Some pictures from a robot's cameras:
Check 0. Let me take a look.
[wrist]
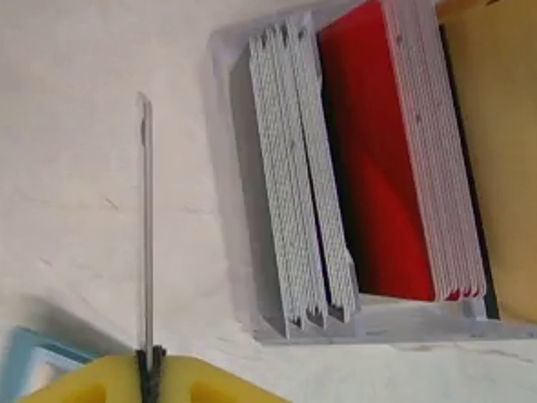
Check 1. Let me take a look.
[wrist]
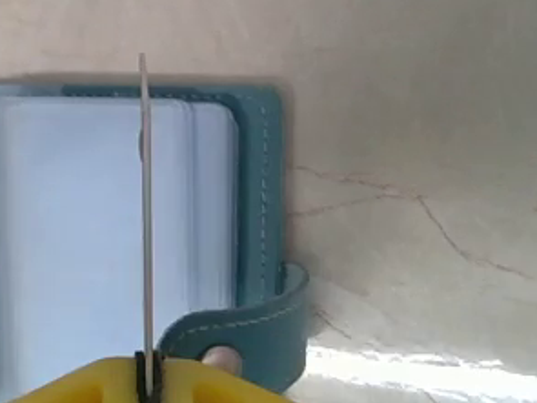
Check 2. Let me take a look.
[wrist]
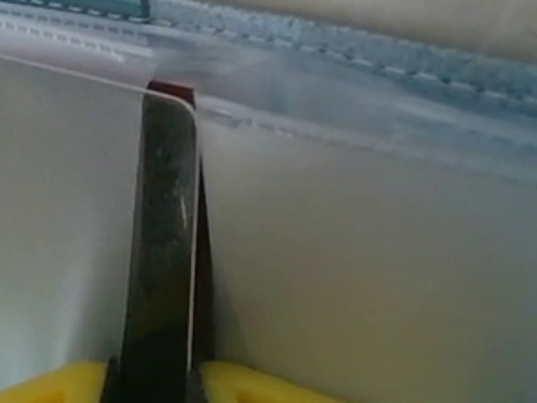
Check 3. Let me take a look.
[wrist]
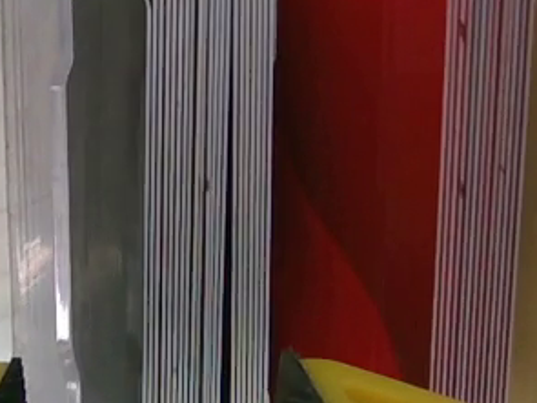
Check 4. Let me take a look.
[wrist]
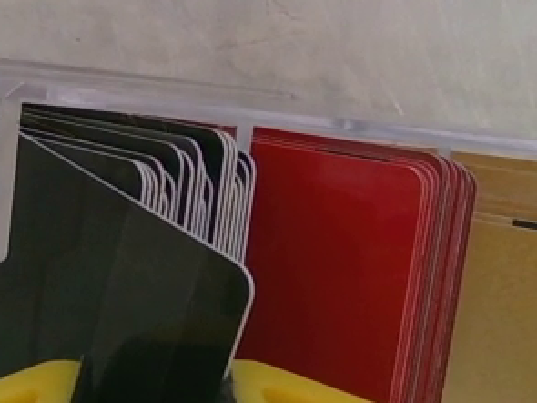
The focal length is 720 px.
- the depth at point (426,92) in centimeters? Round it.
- From where the picture was taken, point (426,92) is about 19 centimetres away.
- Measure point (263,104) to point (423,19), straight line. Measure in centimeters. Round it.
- From point (263,104) to point (423,19) it is 5 centimetres.
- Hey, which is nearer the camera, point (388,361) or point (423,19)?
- Measured from the camera, the closer of point (388,361) and point (423,19) is point (388,361).
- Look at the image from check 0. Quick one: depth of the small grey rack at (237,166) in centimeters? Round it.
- The picture puts the small grey rack at (237,166) at a depth of 28 centimetres.
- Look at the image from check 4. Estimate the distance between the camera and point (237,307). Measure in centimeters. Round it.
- The distance between the camera and point (237,307) comes out to 9 centimetres.
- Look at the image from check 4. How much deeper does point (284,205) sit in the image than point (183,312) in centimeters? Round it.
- The difference in camera distance, point (284,205) minus point (183,312), is 2 centimetres.
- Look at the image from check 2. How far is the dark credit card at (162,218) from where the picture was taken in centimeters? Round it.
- From the lens, the dark credit card at (162,218) is about 8 centimetres away.
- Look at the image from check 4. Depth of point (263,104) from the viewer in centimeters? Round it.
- Point (263,104) appears at a camera distance of 17 centimetres.
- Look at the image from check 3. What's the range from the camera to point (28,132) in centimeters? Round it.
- By my estimate, point (28,132) is 16 centimetres from the camera.
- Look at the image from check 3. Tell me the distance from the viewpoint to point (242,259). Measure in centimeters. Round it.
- From the lens, point (242,259) is about 11 centimetres away.
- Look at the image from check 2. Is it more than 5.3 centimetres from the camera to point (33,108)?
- Yes.
